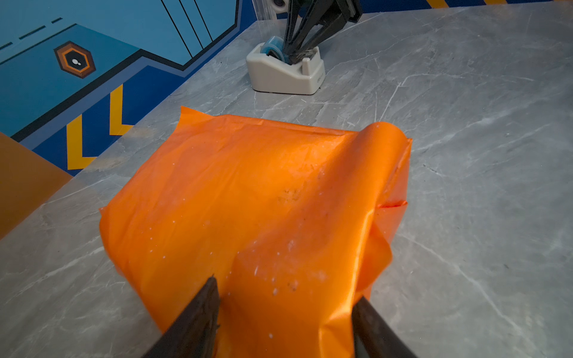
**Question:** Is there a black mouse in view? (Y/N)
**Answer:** N

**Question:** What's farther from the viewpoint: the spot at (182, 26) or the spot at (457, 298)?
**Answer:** the spot at (182, 26)

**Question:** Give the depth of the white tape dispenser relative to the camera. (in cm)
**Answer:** 30.2 centimeters

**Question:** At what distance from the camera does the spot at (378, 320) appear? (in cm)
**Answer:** 6.9 centimeters

